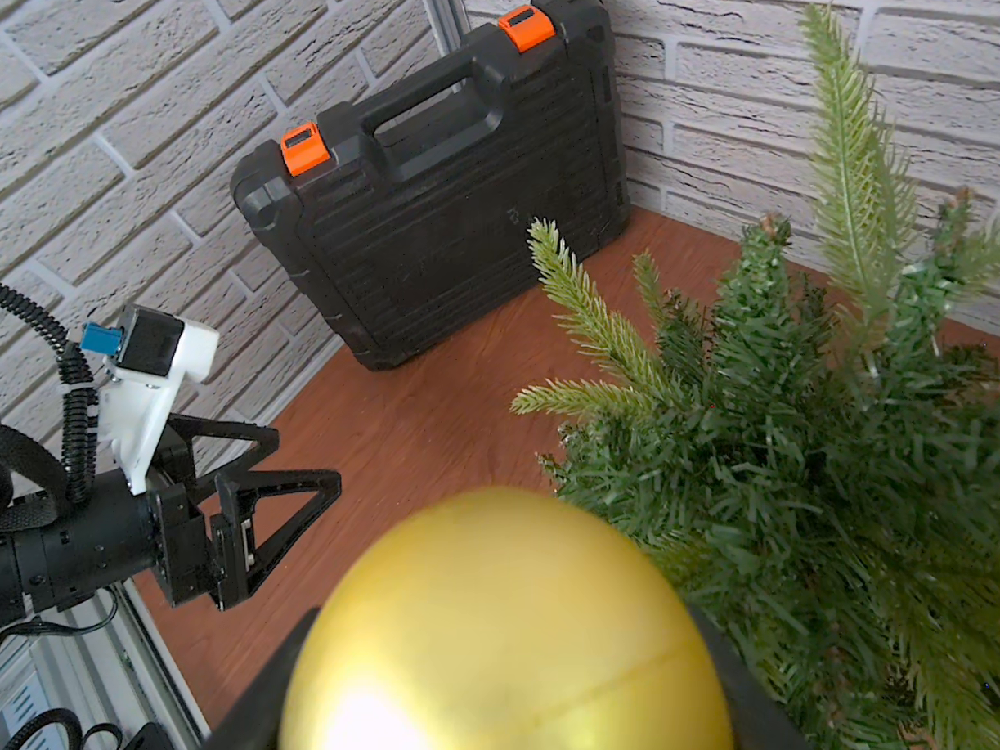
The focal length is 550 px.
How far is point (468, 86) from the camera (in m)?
0.510
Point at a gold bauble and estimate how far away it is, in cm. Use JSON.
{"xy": [507, 690], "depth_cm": 6.3}
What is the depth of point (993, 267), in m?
0.193
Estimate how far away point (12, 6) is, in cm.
44.1
